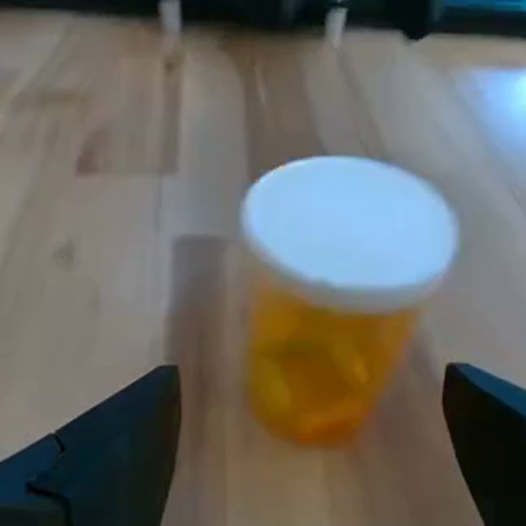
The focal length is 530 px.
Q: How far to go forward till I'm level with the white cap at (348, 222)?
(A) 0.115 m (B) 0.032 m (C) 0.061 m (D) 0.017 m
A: (D) 0.017 m
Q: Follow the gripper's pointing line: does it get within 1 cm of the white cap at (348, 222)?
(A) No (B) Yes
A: (A) No
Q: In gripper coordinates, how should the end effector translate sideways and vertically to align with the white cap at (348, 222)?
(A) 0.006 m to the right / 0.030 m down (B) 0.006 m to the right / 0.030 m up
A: (B) 0.006 m to the right / 0.030 m up
